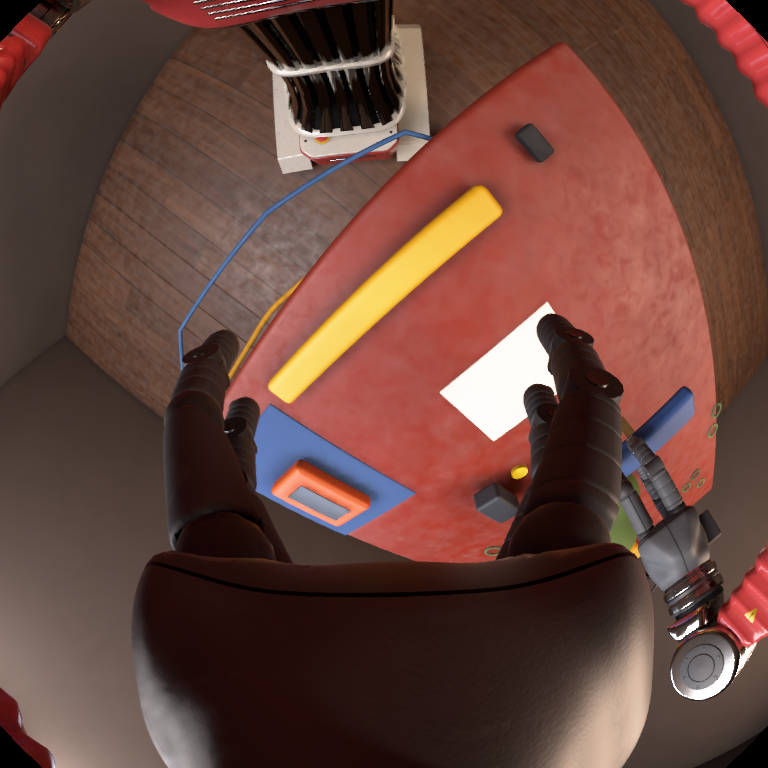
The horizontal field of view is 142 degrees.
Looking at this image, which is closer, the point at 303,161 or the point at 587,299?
the point at 587,299

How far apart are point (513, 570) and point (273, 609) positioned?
0.099ft

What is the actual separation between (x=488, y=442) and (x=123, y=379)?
189.7 centimetres

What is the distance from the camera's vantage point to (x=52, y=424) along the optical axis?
0.902m

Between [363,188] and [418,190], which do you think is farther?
[363,188]

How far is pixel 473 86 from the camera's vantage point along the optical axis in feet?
2.290

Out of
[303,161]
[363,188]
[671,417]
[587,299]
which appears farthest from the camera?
[363,188]

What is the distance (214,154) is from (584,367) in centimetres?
133.2

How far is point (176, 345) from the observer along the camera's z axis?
4.110ft

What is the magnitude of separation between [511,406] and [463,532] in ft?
1.365

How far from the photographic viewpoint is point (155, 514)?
1.133 metres

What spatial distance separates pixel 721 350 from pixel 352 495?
8.307 ft

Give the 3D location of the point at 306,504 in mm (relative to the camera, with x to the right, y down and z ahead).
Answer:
(-157, 245, 584)

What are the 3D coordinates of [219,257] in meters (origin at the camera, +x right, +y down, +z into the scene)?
(-0.658, -0.506, 1.047)

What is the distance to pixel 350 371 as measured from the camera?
0.467 meters

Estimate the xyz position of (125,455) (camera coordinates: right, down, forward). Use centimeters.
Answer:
(-134.1, 37.1, 118.3)

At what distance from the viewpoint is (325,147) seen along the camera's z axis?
2.197 ft

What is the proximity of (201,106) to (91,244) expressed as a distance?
0.871m

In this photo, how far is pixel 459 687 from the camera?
0.018 metres

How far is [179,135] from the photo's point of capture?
745mm

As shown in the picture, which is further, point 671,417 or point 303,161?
point 303,161

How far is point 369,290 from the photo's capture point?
374 mm

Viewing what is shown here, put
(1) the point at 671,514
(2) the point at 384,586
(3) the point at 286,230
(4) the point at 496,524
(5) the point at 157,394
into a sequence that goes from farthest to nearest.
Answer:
(5) the point at 157,394 → (3) the point at 286,230 → (4) the point at 496,524 → (1) the point at 671,514 → (2) the point at 384,586
